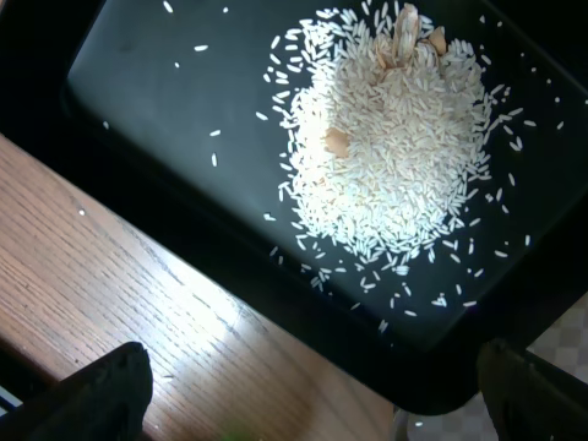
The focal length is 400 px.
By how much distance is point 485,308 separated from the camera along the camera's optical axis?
0.714 ft

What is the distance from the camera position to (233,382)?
0.255 metres

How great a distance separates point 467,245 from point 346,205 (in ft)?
0.229

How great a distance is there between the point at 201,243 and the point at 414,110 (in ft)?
0.408

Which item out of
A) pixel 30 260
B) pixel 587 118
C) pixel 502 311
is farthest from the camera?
pixel 30 260

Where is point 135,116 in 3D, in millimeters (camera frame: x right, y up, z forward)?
(-82, 54, 209)

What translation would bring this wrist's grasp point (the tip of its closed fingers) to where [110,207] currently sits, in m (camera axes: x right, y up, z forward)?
(-0.084, 0.040, 0.085)

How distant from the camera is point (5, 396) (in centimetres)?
24.9

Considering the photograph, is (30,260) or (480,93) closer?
(480,93)

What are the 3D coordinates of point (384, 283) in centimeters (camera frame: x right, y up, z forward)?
(5.1, -3.6, 22.2)

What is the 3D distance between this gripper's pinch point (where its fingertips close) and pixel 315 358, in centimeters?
15.8

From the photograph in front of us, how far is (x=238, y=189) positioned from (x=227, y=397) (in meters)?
0.139

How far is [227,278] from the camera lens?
0.631 feet

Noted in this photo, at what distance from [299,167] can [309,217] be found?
0.028 m

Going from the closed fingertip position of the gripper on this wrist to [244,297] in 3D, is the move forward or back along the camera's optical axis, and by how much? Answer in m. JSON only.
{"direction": "forward", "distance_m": 0.095}

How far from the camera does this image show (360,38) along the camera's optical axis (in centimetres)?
18.7

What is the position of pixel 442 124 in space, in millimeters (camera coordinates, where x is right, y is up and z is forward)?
(74, 48, 193)

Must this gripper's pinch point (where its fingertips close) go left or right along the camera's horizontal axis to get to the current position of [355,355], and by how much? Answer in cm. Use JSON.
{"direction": "right", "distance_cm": 2.9}

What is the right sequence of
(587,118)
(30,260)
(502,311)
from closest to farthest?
(587,118), (502,311), (30,260)

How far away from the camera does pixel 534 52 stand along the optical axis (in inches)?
7.17

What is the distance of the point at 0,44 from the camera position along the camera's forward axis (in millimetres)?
169

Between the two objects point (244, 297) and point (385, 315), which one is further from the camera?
point (385, 315)

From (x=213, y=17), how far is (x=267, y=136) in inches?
2.41

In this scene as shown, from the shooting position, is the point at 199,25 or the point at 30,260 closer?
the point at 199,25

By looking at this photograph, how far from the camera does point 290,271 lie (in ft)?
0.738

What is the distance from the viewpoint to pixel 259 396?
25.7 centimetres

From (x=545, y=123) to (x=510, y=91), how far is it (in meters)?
0.024
